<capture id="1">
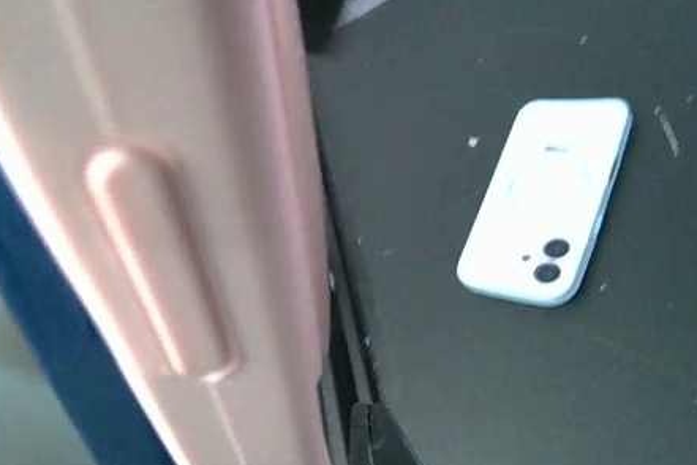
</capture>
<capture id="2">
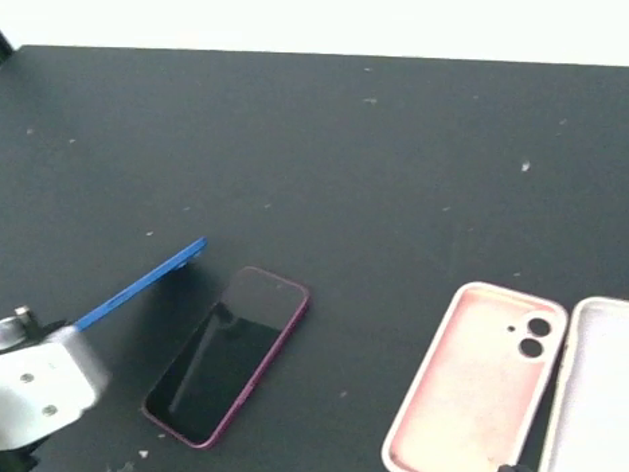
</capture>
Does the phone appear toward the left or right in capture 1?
right
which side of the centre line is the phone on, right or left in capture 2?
left
